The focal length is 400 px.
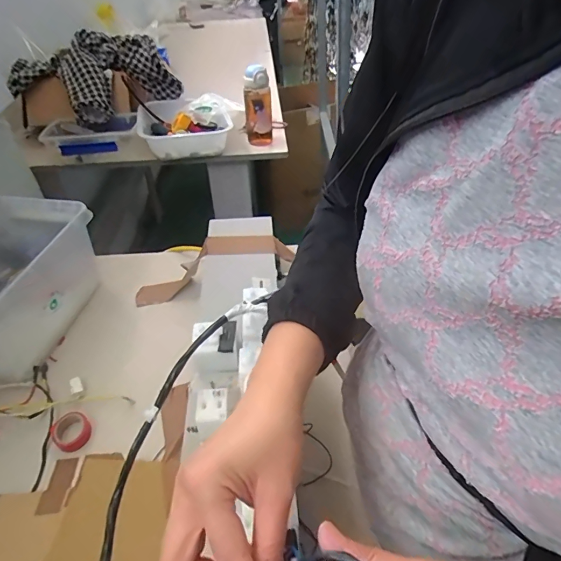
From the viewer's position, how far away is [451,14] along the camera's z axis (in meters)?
0.20

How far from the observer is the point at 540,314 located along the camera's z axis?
0.575 feet

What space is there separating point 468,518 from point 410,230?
20.4cm

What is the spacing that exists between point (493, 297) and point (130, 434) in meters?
0.47

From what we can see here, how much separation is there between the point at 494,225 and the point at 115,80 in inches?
49.45

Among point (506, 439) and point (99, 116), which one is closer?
point (506, 439)

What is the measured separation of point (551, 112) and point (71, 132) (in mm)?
1184

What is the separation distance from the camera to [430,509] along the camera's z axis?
0.30m

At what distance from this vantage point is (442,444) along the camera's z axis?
0.874ft

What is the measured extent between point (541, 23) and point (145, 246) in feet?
8.47

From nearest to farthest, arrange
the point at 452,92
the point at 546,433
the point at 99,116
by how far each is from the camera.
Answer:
the point at 546,433 < the point at 452,92 < the point at 99,116

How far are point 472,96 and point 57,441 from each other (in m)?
0.55

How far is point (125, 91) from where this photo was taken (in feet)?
3.88

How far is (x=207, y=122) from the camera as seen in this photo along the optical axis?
1189 millimetres

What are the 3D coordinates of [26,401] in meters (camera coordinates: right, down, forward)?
(-0.344, 0.164, 0.545)

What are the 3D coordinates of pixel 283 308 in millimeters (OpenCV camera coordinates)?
(2, 24, 337)

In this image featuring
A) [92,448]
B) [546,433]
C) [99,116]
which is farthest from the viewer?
[99,116]

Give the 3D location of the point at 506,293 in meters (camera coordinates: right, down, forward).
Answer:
(0.104, 0.006, 0.186)

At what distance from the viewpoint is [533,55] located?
0.18 m

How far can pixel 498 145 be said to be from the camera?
0.19m

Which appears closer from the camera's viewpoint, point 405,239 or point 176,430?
point 405,239

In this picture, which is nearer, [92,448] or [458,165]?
[458,165]

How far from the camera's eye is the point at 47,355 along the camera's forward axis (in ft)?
2.01
